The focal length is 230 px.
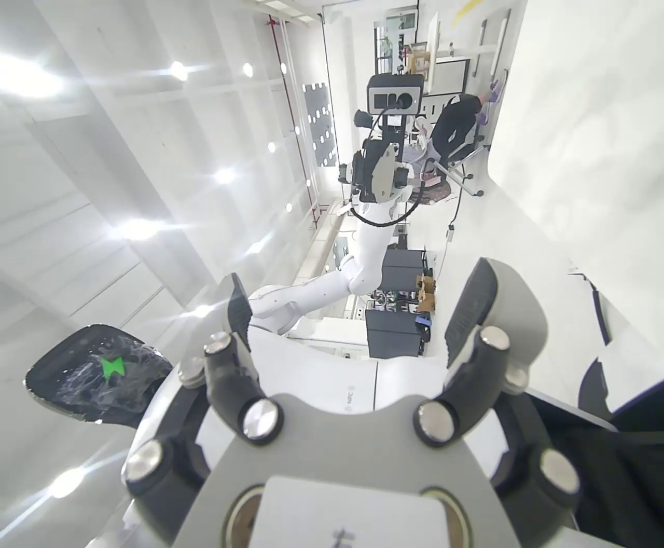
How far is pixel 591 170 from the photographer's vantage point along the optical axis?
31.5 centimetres

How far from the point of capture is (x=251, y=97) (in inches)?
205.62

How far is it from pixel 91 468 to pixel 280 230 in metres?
5.117

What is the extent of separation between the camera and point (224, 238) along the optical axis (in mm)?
4697

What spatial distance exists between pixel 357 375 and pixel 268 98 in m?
7.042

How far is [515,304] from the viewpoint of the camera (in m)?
0.088

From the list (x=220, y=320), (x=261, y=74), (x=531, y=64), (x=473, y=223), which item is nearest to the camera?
(x=220, y=320)

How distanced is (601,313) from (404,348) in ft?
12.581

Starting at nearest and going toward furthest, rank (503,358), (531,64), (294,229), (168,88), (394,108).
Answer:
1. (503,358)
2. (394,108)
3. (531,64)
4. (168,88)
5. (294,229)

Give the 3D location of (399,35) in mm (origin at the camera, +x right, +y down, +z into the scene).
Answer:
(958, -4477, 4691)

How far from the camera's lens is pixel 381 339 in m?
4.558

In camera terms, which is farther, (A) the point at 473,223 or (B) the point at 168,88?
(B) the point at 168,88

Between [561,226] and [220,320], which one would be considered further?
[561,226]

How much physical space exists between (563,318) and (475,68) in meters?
3.036

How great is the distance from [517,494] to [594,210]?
39.8cm

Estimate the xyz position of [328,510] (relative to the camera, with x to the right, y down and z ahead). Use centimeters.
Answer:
(-0.5, 5.4, 4.9)

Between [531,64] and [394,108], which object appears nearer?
[394,108]

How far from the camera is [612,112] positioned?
0.284 m

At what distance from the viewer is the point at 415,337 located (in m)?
4.473

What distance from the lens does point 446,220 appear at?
3.747 m

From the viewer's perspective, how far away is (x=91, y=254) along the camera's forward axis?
2.698 meters

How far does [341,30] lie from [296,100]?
200.0 cm

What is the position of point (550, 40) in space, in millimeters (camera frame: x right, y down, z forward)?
(349, -380, 405)
